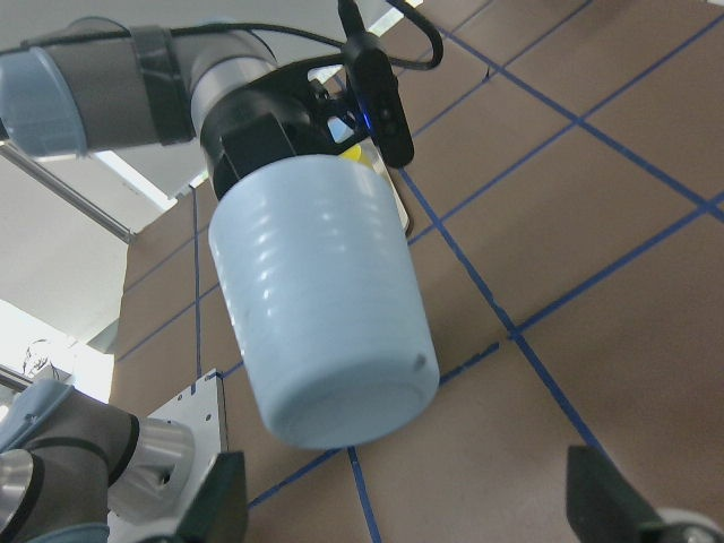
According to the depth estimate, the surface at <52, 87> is 33 cm from the camera.
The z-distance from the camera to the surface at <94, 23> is 40 cm.
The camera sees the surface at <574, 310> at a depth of 57 cm.
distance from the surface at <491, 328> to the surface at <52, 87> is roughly 49 cm
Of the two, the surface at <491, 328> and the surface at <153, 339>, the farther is the surface at <153, 339>.
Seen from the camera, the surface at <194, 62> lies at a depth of 36 cm.
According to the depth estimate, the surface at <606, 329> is 54 cm from the camera.
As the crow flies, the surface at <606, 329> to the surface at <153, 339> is 86 cm.
